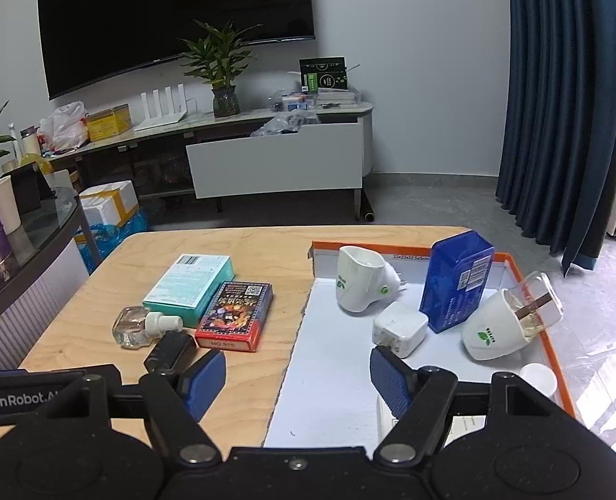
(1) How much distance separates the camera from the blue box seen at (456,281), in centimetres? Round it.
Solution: 28 centimetres
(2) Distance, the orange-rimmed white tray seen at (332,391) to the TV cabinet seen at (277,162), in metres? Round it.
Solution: 0.98 metres
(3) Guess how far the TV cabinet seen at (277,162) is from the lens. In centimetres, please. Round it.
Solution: 114 centimetres
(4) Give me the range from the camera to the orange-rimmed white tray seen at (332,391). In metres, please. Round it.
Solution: 0.27 metres
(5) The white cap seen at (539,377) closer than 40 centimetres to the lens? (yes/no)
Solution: Yes
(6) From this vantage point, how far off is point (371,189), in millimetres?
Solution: 1646 millimetres
